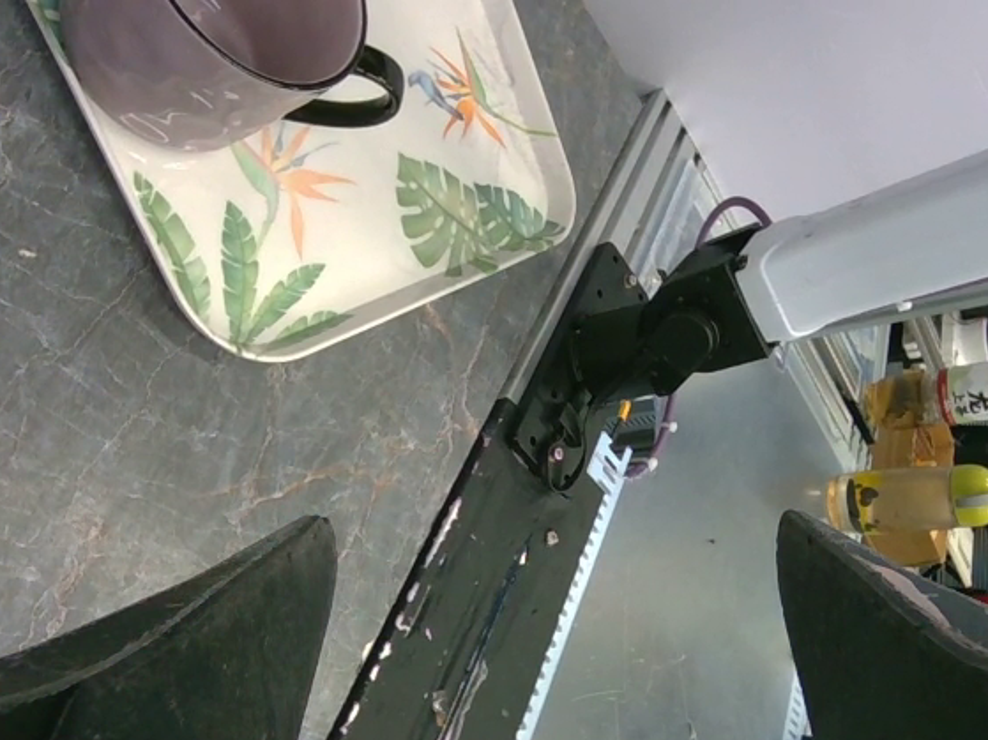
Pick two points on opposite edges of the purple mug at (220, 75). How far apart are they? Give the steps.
Real size ~ 12.4 cm
Edge pixels: (76, 75), (402, 75)
Apparent size = 402 - 76 = 326 px
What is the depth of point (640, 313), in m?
0.492
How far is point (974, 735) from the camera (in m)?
0.077
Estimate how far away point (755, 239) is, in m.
0.443
